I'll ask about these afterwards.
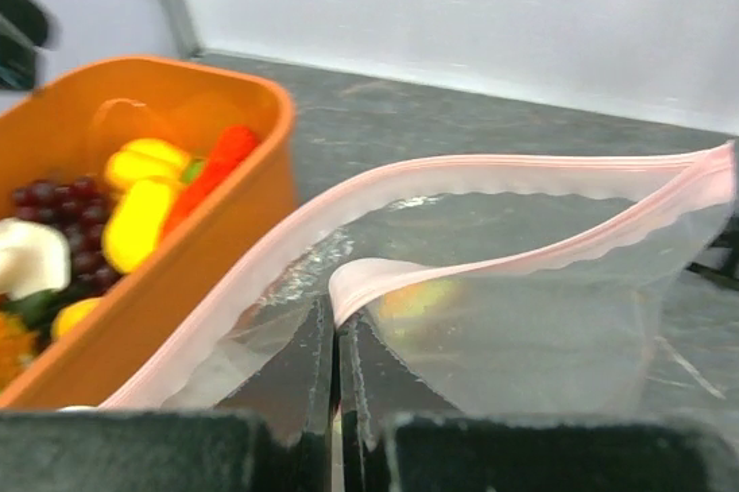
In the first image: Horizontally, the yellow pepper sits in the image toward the left.
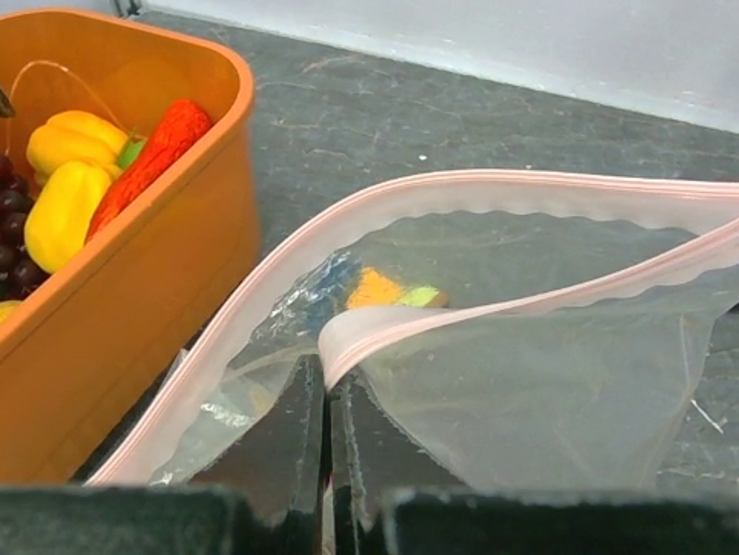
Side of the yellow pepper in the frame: left.
